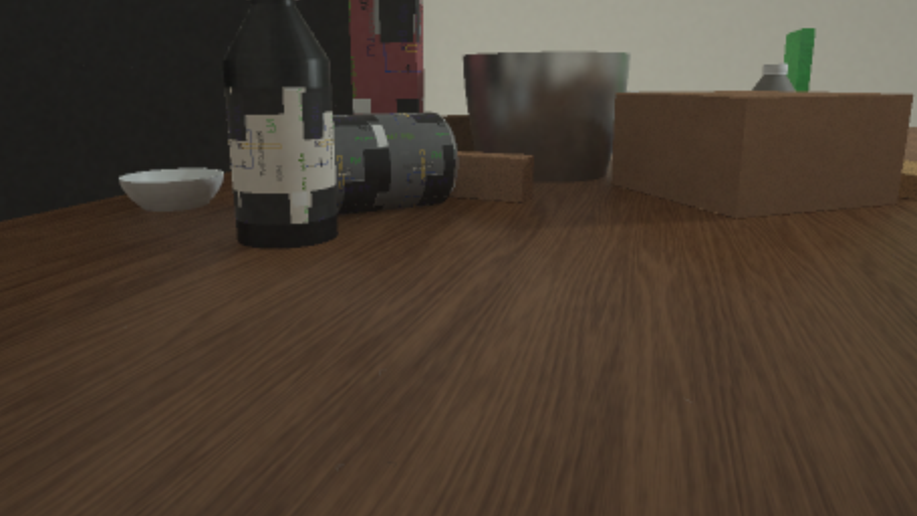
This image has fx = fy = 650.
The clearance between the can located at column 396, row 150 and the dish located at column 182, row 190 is 6.6 centimeters.
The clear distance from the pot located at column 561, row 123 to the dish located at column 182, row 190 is 25.1 centimeters.
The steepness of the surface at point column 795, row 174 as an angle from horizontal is 90 deg.
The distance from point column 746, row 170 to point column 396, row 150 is 25.1 centimeters.
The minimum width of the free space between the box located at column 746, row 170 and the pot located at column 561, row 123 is 1.6 centimeters.
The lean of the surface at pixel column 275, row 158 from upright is 0 deg.
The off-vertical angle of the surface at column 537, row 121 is 9 deg.
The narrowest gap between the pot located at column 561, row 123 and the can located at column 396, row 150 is 11.0 centimeters.
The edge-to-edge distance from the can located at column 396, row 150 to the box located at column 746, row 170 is 17.7 centimeters.
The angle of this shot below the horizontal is 16 deg.
